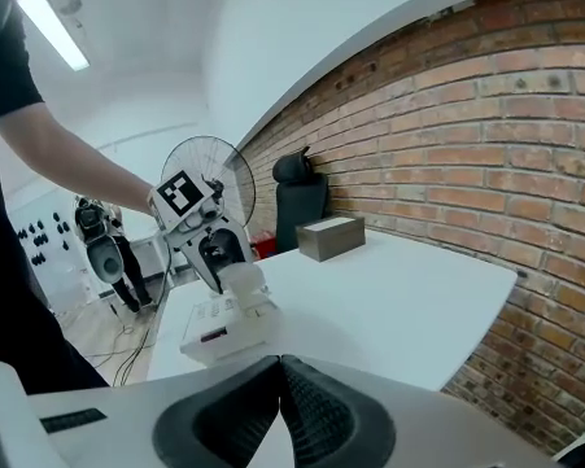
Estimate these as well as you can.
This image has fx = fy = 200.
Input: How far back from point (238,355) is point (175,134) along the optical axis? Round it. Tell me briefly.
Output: The range offset of point (175,134) beyond point (238,355) is 91 inches.
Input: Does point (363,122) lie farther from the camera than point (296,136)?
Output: No
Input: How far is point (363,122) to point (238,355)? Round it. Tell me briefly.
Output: The straight-line distance between point (363,122) and point (238,355) is 35 inches.
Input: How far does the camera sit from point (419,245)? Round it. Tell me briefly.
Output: The distance between the lens and point (419,245) is 24 inches.
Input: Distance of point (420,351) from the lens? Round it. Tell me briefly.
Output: In this image, the depth of point (420,351) is roughly 9 inches.
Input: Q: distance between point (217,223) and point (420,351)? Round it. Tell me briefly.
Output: Measured point to point, point (217,223) and point (420,351) are 15 inches apart.
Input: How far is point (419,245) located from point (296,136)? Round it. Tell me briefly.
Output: In the real scene, point (419,245) and point (296,136) are separated by 38 inches, point to point.
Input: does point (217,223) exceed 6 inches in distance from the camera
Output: Yes
